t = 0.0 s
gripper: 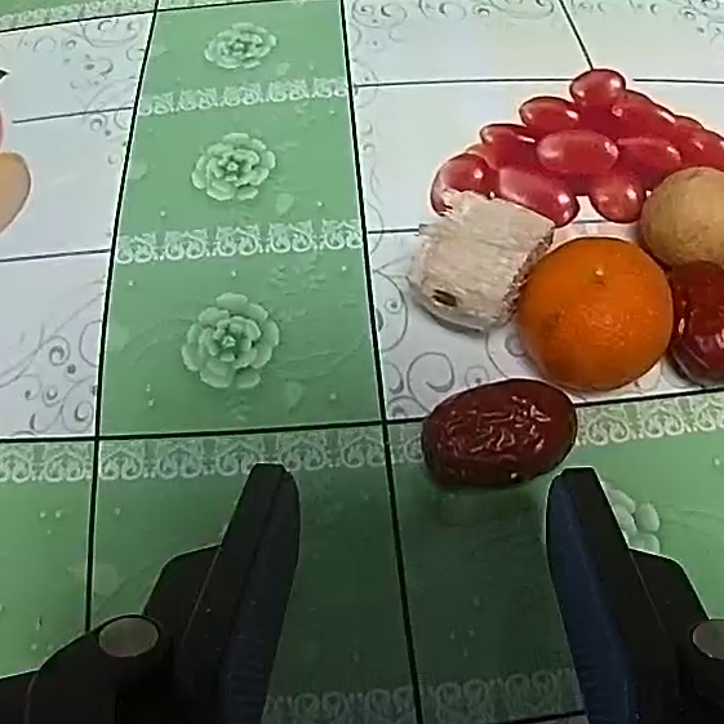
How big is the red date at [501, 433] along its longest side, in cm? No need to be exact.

~3 cm

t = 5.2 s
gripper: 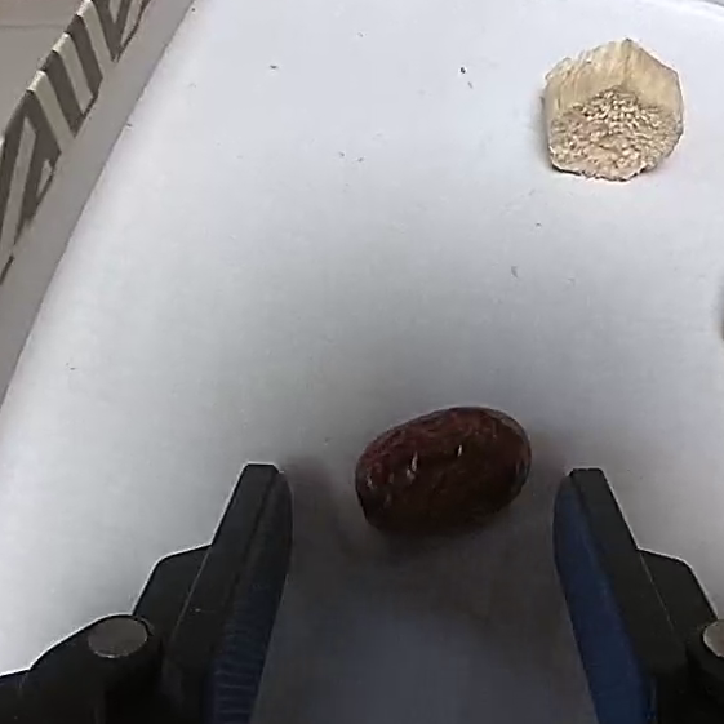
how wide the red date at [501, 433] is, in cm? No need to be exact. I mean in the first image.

~2 cm

